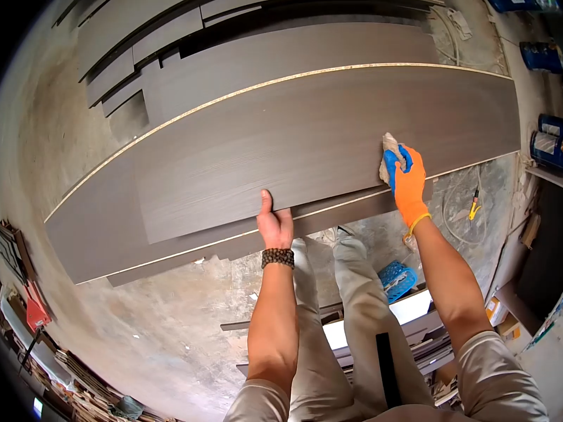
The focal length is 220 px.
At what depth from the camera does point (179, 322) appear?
3.845 ft

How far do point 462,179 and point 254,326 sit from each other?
4.072 feet

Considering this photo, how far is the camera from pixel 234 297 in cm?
108.0

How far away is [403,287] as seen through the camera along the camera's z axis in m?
1.044

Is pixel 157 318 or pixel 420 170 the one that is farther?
pixel 157 318

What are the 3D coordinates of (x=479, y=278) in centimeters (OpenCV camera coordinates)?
(168.3, 58.4, 119.7)

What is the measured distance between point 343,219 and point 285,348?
46.6cm

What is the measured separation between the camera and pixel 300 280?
708 millimetres

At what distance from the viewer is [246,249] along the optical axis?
0.720 meters

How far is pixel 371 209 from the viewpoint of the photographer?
67.0cm

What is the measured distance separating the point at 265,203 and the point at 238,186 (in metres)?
0.081

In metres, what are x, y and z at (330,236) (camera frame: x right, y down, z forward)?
(0.206, 0.109, 0.889)

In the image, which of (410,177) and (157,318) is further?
(157,318)

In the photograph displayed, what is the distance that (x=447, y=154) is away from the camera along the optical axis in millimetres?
584

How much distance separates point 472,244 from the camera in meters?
1.077

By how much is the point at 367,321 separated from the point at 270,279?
26.8cm

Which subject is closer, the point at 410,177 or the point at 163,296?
the point at 410,177

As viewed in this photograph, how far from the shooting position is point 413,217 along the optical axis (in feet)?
1.297

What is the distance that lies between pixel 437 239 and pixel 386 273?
809 millimetres

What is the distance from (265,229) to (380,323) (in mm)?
365

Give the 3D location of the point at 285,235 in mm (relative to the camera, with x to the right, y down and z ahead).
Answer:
(9, 54, 467)
